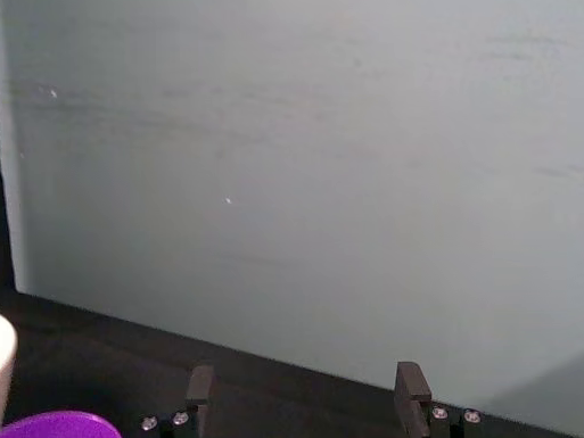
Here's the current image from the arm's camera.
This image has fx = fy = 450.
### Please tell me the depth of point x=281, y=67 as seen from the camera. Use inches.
24.2 in.

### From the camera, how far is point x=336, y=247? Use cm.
67.0 cm.

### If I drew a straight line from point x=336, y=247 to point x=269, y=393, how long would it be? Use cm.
34.3 cm.

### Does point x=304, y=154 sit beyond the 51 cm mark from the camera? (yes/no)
Yes.

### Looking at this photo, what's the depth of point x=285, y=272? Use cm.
70.8 cm.

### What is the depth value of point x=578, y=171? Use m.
0.554 m.

